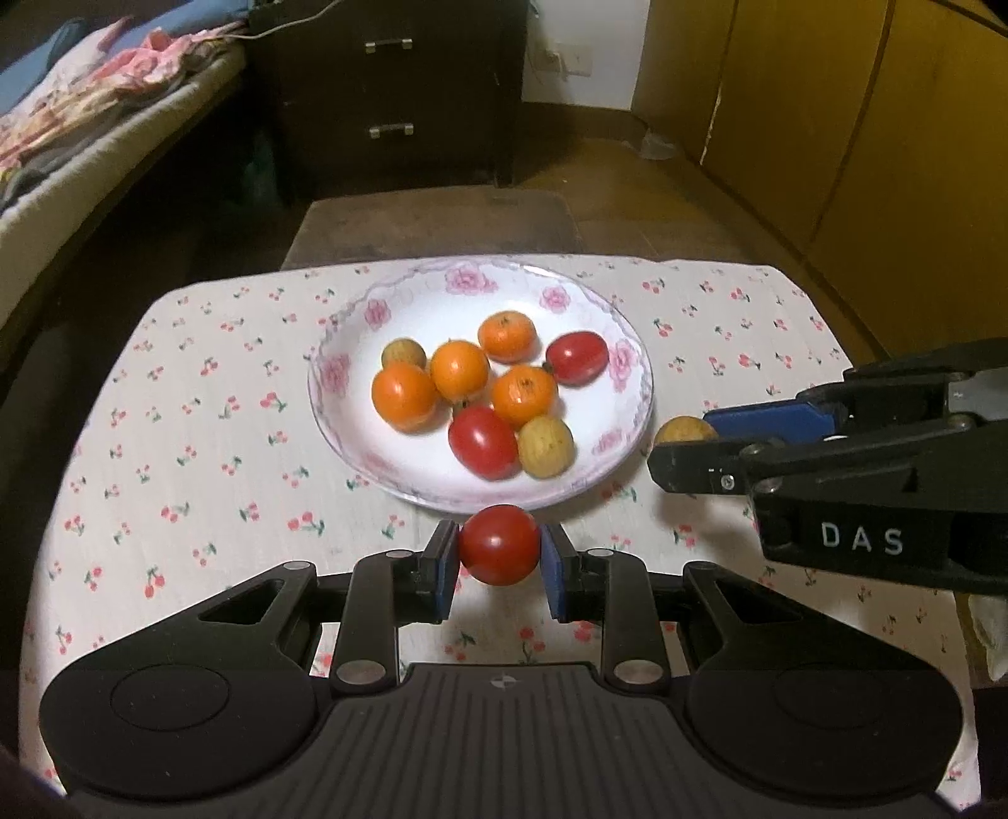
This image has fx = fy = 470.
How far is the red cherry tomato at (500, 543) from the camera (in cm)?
15.1
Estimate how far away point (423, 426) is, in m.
0.256
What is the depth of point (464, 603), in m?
0.206
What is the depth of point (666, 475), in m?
0.163
